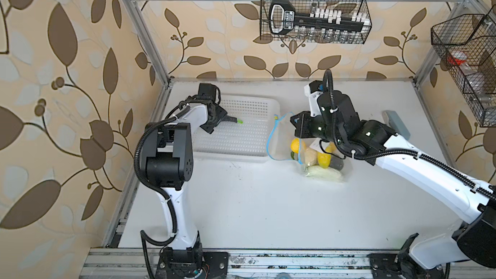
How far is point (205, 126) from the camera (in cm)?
94.5
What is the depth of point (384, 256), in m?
0.762
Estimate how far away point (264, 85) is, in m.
1.222
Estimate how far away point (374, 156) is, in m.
0.521
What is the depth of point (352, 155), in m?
0.535
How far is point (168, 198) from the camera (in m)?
0.572
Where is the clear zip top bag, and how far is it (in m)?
(318, 160), 0.889 m
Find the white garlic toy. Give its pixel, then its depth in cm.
(311, 158), 89.4 cm
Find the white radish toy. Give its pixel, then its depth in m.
(330, 174), 0.892 m
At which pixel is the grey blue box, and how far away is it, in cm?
(392, 119), 102.4 cm
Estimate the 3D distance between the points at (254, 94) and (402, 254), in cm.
80.8
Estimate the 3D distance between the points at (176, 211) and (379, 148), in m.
0.457
